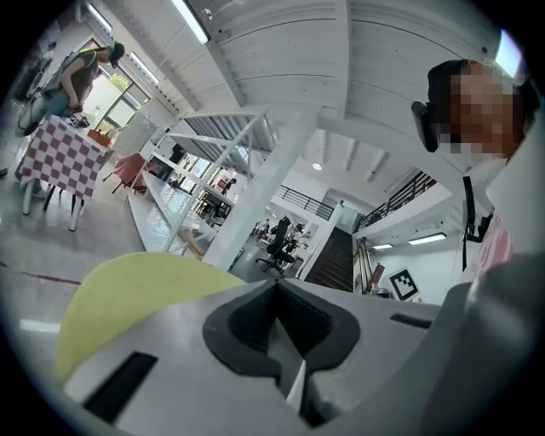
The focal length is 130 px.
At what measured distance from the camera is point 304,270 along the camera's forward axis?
9.478 ft

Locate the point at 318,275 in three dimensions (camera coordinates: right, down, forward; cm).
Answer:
(116.1, 154.3, 309.5)

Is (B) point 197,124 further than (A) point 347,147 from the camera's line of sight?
No

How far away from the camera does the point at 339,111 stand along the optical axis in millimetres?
1325

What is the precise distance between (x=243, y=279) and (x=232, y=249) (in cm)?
50.6

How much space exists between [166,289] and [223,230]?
1.10m

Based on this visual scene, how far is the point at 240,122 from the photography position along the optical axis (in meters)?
1.33

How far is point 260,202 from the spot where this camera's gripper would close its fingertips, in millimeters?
1273

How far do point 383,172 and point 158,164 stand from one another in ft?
31.41

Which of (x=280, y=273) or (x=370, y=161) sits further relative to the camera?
(x=370, y=161)

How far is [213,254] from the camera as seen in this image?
4.097 feet

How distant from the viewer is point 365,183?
659.4 cm

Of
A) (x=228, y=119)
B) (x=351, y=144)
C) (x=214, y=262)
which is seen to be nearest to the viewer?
(x=214, y=262)

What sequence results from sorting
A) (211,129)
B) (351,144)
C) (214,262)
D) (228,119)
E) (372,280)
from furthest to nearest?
(351,144) > (372,280) > (211,129) > (228,119) > (214,262)

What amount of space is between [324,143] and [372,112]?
5.72 meters

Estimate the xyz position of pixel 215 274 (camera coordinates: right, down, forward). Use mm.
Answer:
(-230, 226, 450)

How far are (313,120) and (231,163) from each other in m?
1.28

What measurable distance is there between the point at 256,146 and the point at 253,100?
1.34 meters

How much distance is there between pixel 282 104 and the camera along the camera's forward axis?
181.5cm

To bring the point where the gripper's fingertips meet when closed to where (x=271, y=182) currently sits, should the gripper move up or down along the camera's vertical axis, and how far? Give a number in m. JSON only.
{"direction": "up", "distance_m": 0.417}

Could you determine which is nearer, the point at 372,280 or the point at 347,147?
the point at 372,280

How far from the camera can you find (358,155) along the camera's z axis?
5.85 metres

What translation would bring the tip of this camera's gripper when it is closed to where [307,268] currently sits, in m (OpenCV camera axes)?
(0.777, 1.175, 2.744)

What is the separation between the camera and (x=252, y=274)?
72.36 inches

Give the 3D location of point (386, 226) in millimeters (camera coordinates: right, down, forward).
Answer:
(3226, 281, 3040)

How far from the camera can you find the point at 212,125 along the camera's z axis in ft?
5.41

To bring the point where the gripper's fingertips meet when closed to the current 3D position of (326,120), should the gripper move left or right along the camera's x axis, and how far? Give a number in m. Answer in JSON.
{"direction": "right", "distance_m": 0.737}
